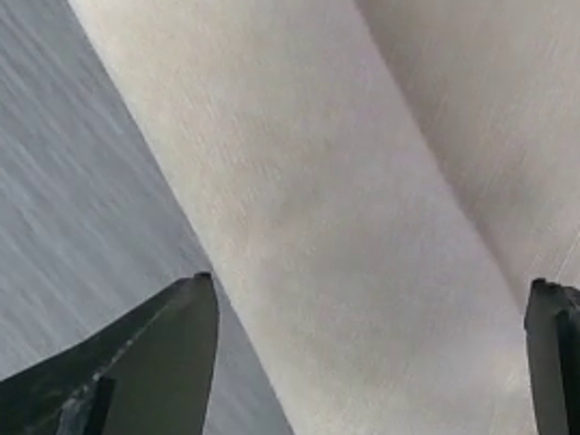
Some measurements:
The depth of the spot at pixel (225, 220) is 0.189 m.
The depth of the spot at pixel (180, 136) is 0.179 m.
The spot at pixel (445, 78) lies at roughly 0.186 m from the camera.
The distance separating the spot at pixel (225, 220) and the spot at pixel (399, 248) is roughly 0.040 m.
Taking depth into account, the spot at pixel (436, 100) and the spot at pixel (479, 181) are 0.022 m apart.
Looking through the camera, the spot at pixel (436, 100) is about 0.188 m away.
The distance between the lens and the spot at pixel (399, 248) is 0.192 m.
